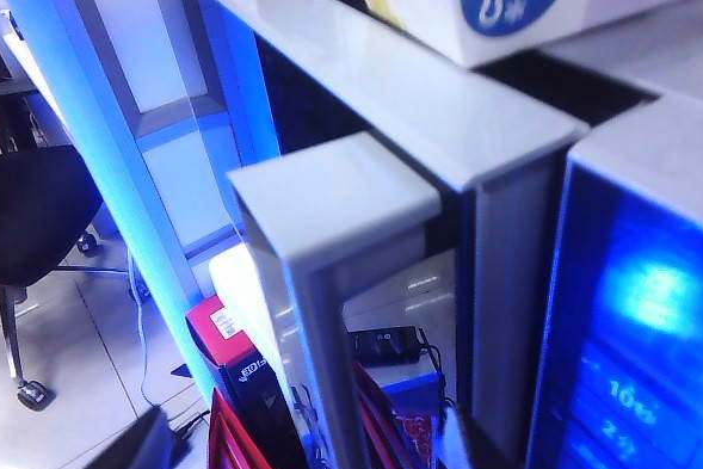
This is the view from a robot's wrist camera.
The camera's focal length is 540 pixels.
Give the along-axis distance from the fingertip plane to the vertical handle strip seen at (330, 264).
[1] 0.2 in [2] 0.9 in [3] 0.4 in
Answer:
2
sideways move needed to align with the vertical handle strip seen at (330, 264)? Answer in inches.
Answer:
right: 0.1 in
Using the camera on the wrist, should the hand be nudged up or down to point right at the vertical handle strip seen at (330, 264)?
[1] down [2] up
Answer:
2
